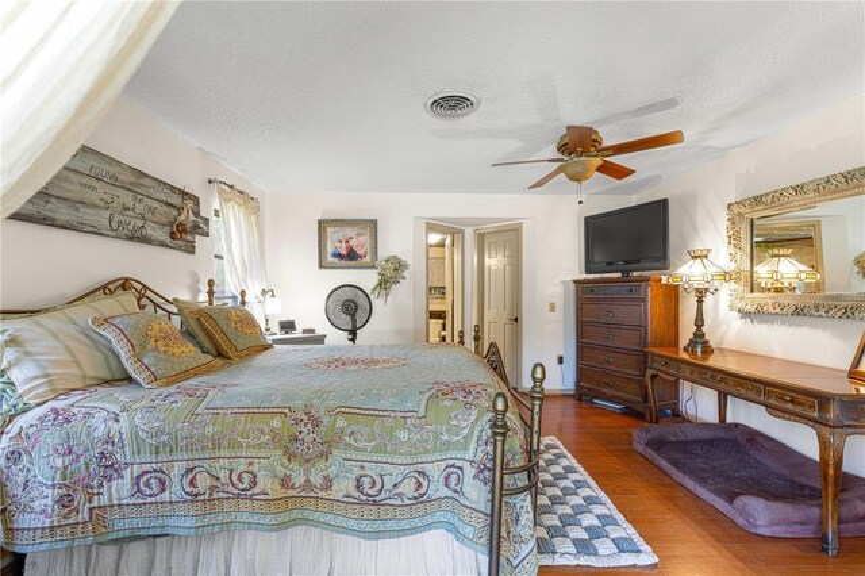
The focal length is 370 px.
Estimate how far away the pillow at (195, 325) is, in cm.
222.1
